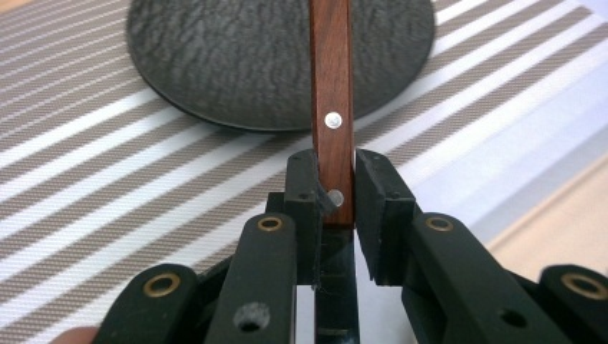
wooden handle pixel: x=331, y=108
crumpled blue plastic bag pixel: no crumpled blue plastic bag visible
